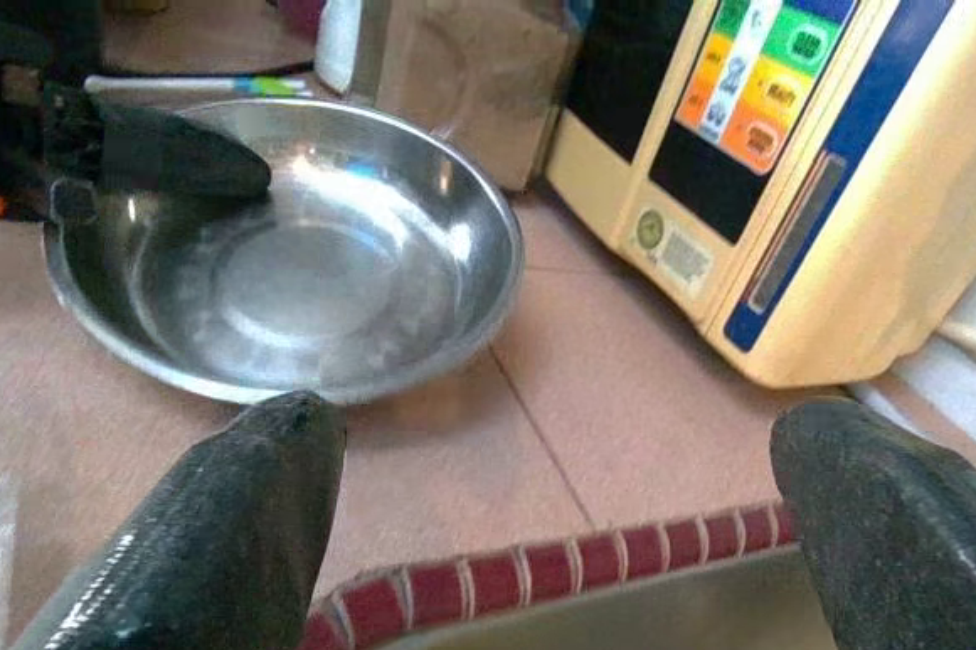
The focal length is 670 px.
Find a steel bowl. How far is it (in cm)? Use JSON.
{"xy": [350, 285], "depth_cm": 27.5}
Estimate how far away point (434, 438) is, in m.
0.245
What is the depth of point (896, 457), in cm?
7.4
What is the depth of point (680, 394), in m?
0.315
